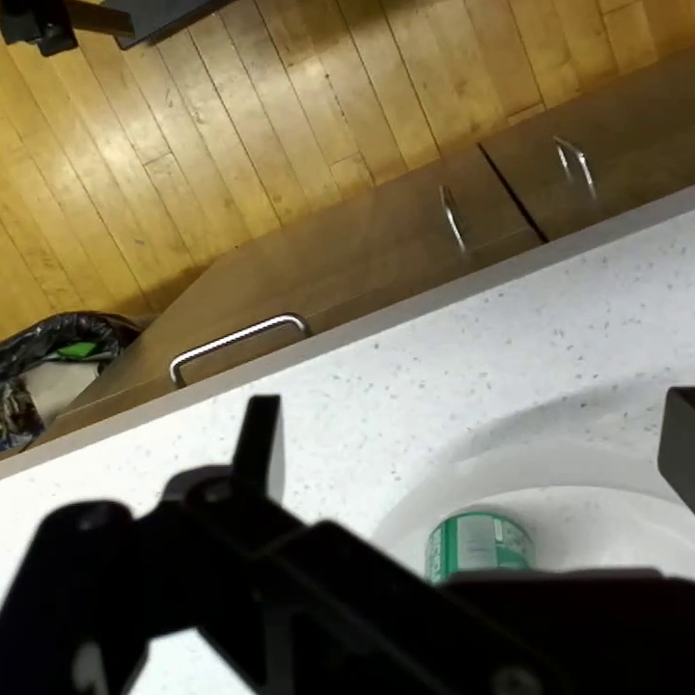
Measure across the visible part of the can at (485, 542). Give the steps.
Physical span ≈ 5.3 cm
Edges: (426, 551), (529, 536)
Span in the image = √((529 − 426)² + (551 − 536)²) = 104 px
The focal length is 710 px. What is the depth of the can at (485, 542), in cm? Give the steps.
Distance = focal length × physical span / span in the image = 710 × 5.3 / 104 = 36.2 cm
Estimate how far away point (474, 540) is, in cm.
34.9
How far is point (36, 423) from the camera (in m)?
0.777
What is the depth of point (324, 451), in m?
0.367
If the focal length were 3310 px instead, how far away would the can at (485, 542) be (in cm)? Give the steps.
Distance = focal length × physical span / span in the image = 3310 × 5.3 / 104 = 168.7 cm
